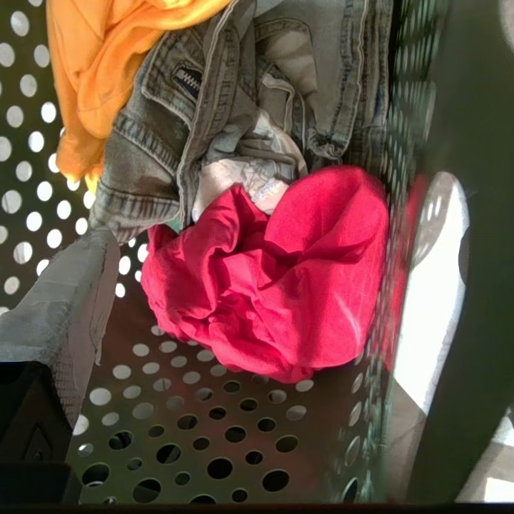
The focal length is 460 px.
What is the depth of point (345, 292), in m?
0.318
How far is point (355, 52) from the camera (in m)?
0.317
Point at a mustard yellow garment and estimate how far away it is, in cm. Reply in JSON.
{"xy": [105, 33], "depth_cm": 30.6}
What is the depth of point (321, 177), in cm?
32.5
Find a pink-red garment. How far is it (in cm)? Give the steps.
Position in the image: (260, 283)
Edge pixels: (257, 208), (290, 382)
Size in pixels = √((290 − 257)² + (382 − 208)²) = 177 px
Physical size ≈ 13.5 cm
Distance from the camera = focal length × physical size ÷ size in pixels = 460 × 13.5 ÷ 177 = 35.1 cm
